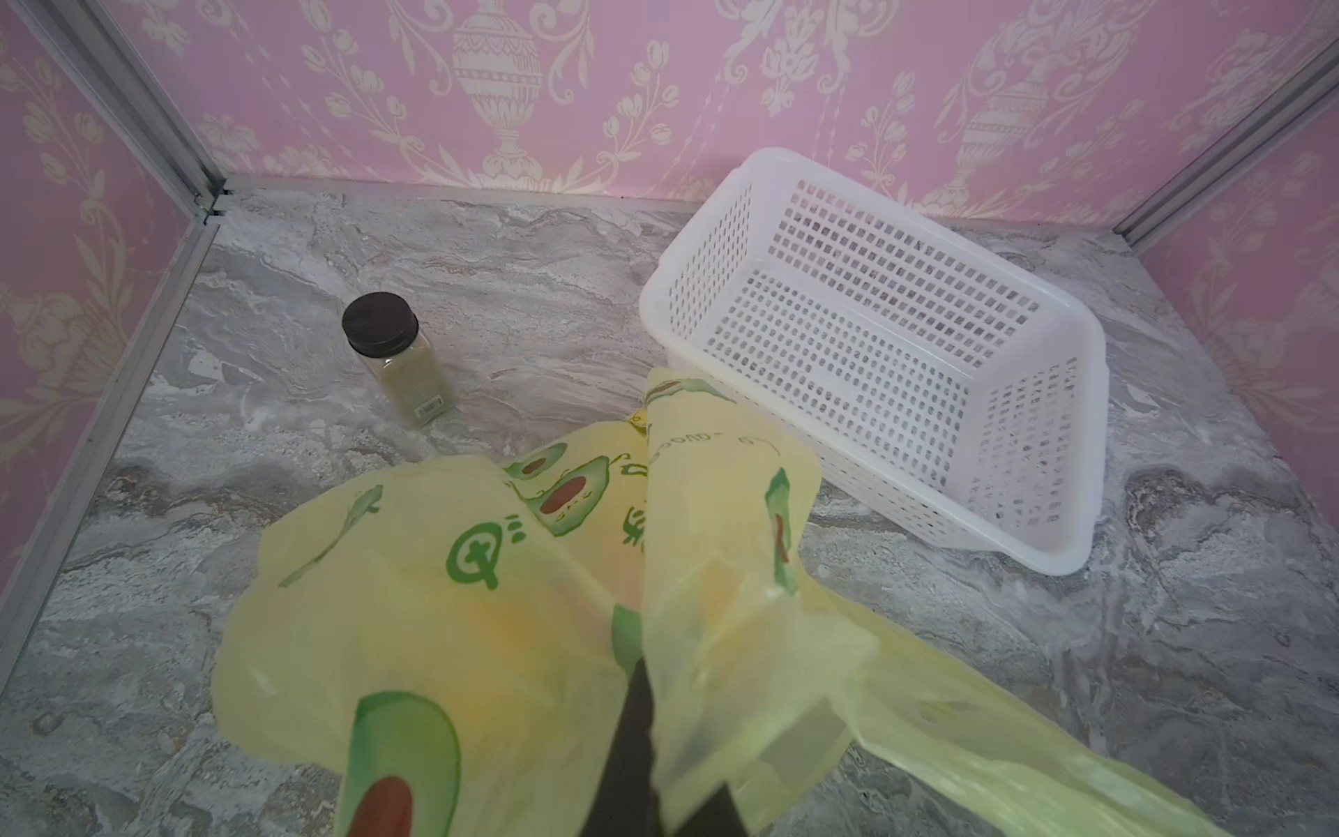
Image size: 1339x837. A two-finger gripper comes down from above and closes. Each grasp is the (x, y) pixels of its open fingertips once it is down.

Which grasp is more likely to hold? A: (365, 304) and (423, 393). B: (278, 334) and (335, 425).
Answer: A

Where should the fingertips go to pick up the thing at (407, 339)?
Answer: [[345, 369], [438, 326]]

